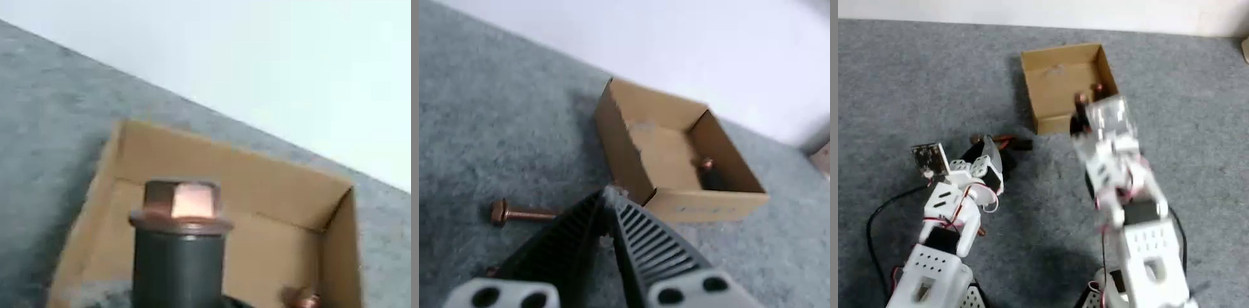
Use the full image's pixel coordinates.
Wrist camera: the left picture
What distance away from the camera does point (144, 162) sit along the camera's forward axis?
1.243 feet

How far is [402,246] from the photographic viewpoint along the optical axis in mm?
408

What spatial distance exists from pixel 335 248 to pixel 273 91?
0.502 ft

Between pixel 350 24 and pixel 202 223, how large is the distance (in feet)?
1.099

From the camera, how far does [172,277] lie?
4.29 inches

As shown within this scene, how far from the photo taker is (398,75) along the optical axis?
1.367 feet

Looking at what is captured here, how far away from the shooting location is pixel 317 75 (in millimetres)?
438

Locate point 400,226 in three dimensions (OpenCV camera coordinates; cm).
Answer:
(14.8, 5.5, 42.4)

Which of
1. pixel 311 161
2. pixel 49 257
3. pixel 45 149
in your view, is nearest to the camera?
pixel 49 257

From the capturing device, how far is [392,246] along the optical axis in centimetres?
40.5

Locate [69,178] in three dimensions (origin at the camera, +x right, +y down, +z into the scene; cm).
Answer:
(-9.2, 1.7, 38.1)

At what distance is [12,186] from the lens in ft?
1.194

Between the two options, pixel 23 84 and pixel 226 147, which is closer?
pixel 226 147

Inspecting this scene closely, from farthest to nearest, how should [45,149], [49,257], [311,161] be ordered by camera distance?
1. [311,161]
2. [45,149]
3. [49,257]

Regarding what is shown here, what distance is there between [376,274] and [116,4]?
0.290m

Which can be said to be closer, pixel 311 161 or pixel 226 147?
pixel 226 147

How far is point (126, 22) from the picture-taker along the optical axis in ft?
1.546

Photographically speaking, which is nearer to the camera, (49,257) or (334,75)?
(49,257)

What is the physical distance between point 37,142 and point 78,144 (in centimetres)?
2.9

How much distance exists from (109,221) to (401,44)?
0.779ft

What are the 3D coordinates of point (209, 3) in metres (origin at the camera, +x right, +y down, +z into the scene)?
(0.003, -0.114, 0.438)

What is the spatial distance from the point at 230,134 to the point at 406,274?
0.174 metres

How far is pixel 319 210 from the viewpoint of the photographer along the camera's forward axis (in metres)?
0.388
